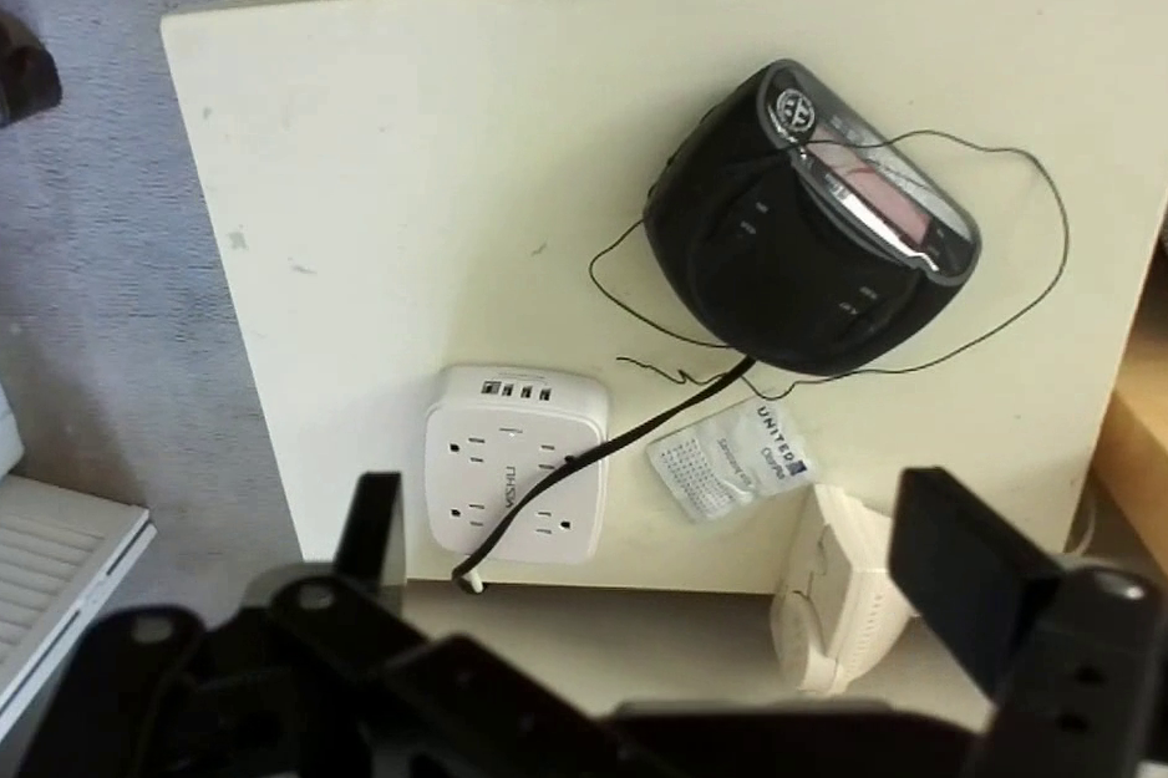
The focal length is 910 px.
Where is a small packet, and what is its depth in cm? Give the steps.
Location: (736, 463)
Opposite edges: (666, 489), (797, 433)
Apparent span = sqrt((797 - 666)^2 + (489 - 433)^2) = 142 px
Physical span ≈ 7.8 cm
Depth = focal length * physical span / apparent span = 910 * 7.8 / 142 = 50.0 cm
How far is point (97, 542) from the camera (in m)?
1.544
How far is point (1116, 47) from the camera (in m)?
0.379
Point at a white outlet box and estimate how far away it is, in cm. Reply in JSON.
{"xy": [483, 430], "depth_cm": 48.3}
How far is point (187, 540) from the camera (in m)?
1.677
